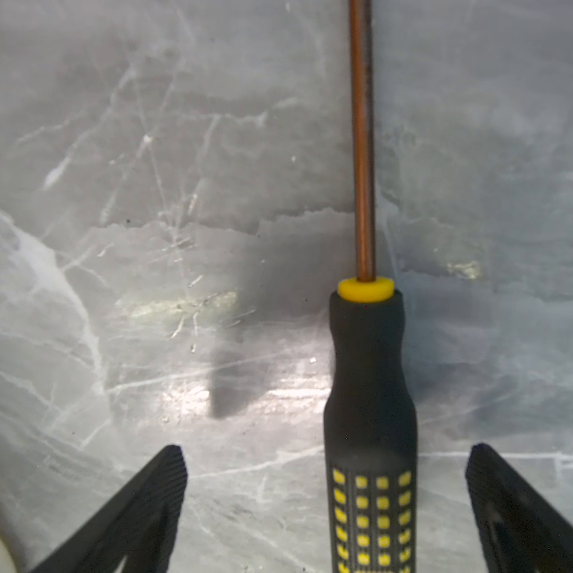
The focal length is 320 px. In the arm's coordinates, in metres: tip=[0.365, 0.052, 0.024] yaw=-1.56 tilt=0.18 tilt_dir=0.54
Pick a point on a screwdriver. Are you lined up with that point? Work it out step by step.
Screwdriver: pixel (369, 412)
Where the gripper would land: (331, 462)
Gap right in the picture ≈ 0.010 m
Gap up in the picture ≈ 0.023 m
Picture right, in the arm's axes = (cos(yaw), sin(yaw)) = (cos(-1.56), sin(-1.56)) = (0.011, -1.000)
Picture up, in the arm's axes = (-sin(yaw), cos(yaw)) = (1.000, 0.011)
Move = gap right * picture right + gap up * picture up = 0.010 * (0.011, -1.000) + 0.023 * (1.000, 0.011) = (0.023, -0.010) m
Target = tip + move = (0.365, 0.052) + (0.023, -0.010) = (0.388, 0.042) m
Length of the move = sqrt(0.023^2 + (-0.010)^2) = 0.025 m
Lined up (within 0.02 m)? 0.025 >= 0.02, so no
